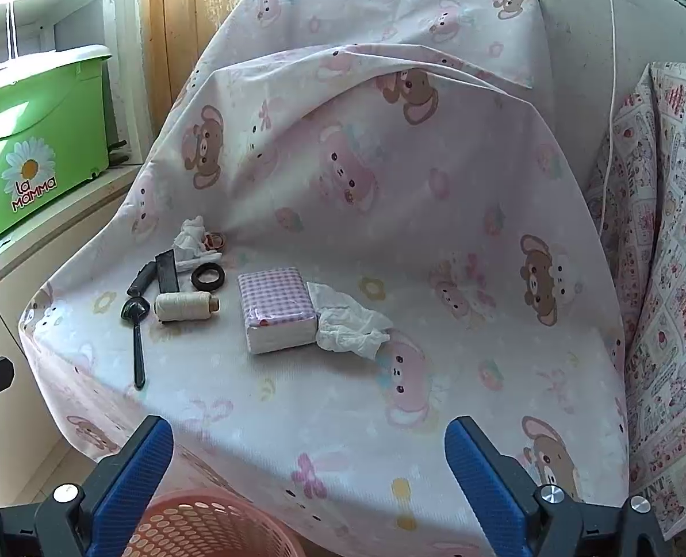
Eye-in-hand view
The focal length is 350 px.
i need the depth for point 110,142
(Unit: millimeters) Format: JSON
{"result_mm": 601}
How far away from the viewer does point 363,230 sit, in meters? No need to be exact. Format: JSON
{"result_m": 0.34}
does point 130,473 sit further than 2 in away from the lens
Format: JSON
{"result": true}
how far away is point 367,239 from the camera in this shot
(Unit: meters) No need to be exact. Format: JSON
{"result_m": 0.35}
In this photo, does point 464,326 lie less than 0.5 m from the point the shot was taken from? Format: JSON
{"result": true}
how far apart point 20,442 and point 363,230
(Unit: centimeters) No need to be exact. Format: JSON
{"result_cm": 69}
